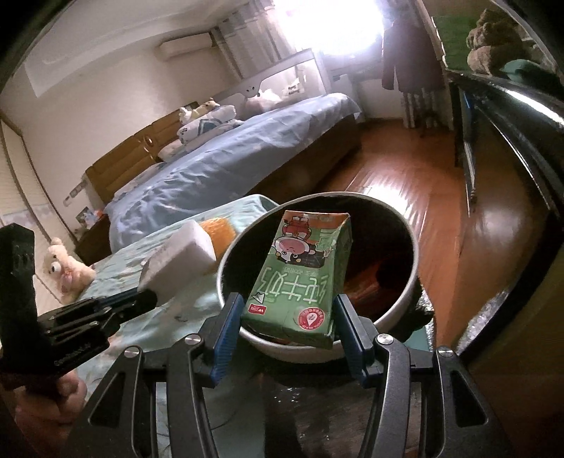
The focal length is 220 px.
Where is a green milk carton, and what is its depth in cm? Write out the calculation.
Pixel: (300, 278)
Edges: (262, 267), (343, 283)
Apparent size = √((343 - 262)² + (283 - 267)²) = 83 px
Physical size ≈ 5.0 cm
Depth = focal length · physical size / apparent size = 220 · 5.0 / 83 = 13.3 cm
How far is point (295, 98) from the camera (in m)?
1.683
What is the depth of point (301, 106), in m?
1.198
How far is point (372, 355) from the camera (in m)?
0.070
